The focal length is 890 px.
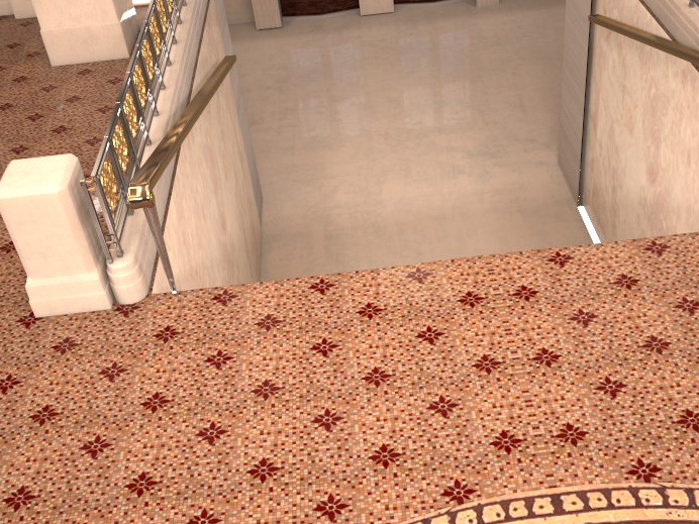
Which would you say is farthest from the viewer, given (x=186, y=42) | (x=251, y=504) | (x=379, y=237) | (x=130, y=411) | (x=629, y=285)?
(x=379, y=237)

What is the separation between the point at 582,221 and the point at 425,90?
4.24 metres

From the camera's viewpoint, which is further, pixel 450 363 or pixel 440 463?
pixel 450 363

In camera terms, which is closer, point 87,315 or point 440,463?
point 440,463

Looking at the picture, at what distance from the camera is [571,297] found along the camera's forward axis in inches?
191

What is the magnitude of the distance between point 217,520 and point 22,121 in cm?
465

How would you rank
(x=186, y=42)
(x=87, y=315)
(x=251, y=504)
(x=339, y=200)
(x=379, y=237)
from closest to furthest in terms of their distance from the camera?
(x=251, y=504), (x=87, y=315), (x=186, y=42), (x=379, y=237), (x=339, y=200)

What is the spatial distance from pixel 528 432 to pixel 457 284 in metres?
1.20

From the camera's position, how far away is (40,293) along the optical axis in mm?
5144

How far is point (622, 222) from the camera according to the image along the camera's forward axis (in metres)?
9.29

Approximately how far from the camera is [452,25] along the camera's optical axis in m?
15.9

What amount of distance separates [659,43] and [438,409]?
13.8 feet

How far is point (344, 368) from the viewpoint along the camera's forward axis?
4.59 metres

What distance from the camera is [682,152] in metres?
7.37

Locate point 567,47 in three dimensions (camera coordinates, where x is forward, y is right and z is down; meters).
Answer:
(10.66, 2.58, -2.52)

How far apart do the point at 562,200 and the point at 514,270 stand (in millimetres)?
6232

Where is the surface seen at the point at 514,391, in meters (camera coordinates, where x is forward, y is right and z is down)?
(4.32, 0.81, 0.64)

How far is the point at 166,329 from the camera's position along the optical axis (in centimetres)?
501

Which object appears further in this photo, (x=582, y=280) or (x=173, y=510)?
(x=582, y=280)

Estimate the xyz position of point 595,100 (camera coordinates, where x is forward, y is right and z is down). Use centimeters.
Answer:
(991, 272, -178)

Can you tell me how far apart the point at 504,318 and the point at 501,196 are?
6.69 metres

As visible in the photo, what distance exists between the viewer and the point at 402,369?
454cm

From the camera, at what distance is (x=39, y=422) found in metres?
4.51
